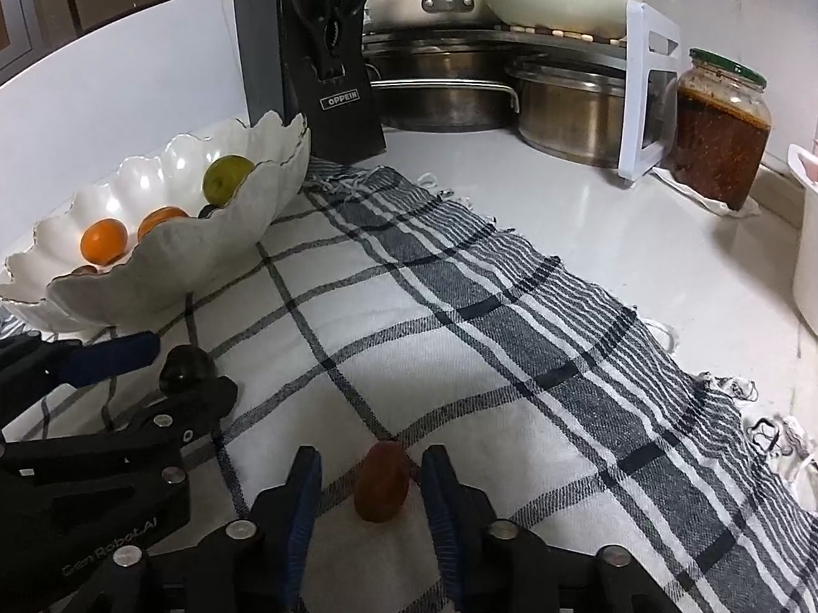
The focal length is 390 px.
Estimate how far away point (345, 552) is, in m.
0.12
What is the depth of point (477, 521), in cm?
8.3
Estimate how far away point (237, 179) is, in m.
0.27
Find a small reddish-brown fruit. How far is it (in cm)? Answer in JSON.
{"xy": [381, 482], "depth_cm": 12.4}
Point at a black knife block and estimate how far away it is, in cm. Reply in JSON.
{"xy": [330, 76], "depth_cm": 29.3}
